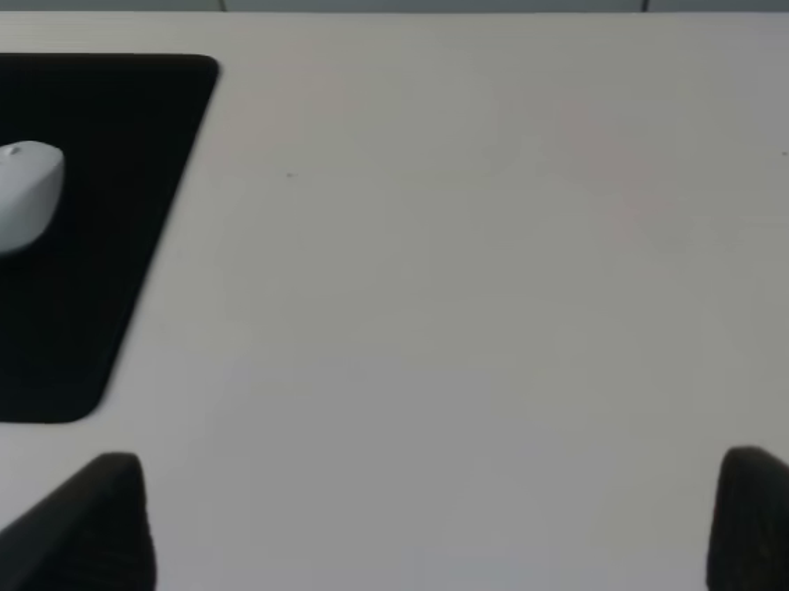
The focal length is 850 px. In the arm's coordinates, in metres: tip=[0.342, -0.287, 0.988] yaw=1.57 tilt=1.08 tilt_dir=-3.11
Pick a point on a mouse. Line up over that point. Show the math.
Mouse: pixel (7, 198)
Going straight down, the gripper lands: below the image
Error right in the image ≈ -0.237 m
Error up in the image ≈ 0.295 m
Image right, in the arm's axes = (cos(yaw), sin(yaw)) = (cos(1.57), sin(1.57)) = (0.001, 1.000)
Image up, in the arm's axes = (-sin(yaw), cos(yaw)) = (-1.000, 0.001)
Move = error right · image right + error up · image up = -0.237 · (0.001, 1.000) + 0.295 · (-1.000, 0.001) = (-0.295, -0.237) m
Target = tip + move = (0.342, -0.287) + (-0.295, -0.237) = (0.047, -0.524) m
Length of the move = √((-0.295)² + (-0.237)²) = 0.378 m
Lined up to begin with (within 0.02 m)? 0.378 ≥ 0.02, so no
